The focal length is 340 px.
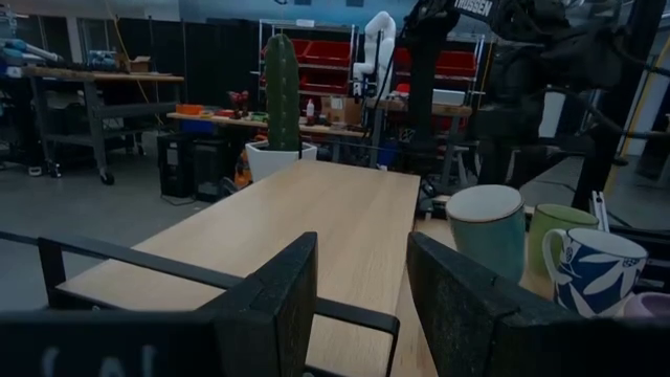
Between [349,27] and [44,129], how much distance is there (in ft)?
10.572

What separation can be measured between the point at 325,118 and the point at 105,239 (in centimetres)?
192.4

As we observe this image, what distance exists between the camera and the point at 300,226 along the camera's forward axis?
0.951ft

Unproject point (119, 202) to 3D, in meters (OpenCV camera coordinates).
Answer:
(-1.757, 0.089, 2.720)

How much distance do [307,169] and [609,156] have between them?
1.948 ft

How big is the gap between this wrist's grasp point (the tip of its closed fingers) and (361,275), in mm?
120

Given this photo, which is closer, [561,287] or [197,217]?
[197,217]

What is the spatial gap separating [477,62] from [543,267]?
3.695m

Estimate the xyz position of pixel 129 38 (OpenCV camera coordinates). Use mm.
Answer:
(-2337, -1724, 3772)

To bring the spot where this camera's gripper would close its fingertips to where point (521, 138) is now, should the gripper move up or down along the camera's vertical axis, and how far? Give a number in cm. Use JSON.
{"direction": "up", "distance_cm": 9.0}

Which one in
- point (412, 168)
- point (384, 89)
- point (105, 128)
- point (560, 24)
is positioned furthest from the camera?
point (105, 128)

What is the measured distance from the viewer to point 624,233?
711 mm

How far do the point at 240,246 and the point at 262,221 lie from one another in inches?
2.00

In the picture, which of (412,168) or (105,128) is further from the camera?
(105,128)

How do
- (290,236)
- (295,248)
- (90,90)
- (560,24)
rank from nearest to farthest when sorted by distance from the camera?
1. (295,248)
2. (290,236)
3. (560,24)
4. (90,90)

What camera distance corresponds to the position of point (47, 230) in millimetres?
2179

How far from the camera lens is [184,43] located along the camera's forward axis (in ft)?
12.223

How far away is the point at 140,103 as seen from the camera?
3.643m

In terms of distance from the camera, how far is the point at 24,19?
12.001 ft

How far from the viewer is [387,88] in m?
2.660

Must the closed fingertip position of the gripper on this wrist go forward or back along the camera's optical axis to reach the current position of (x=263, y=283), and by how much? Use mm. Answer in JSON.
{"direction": "back", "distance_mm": 39}

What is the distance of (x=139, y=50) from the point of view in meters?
3.787

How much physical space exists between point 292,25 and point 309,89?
747mm

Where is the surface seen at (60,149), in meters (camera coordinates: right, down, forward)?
(-2.668, -0.408, 3.230)

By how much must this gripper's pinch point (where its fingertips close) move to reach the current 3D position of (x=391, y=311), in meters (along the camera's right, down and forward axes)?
(0.020, 0.049, 0.082)

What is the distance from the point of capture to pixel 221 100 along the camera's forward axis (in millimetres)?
3718

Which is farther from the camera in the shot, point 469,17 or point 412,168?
point 412,168
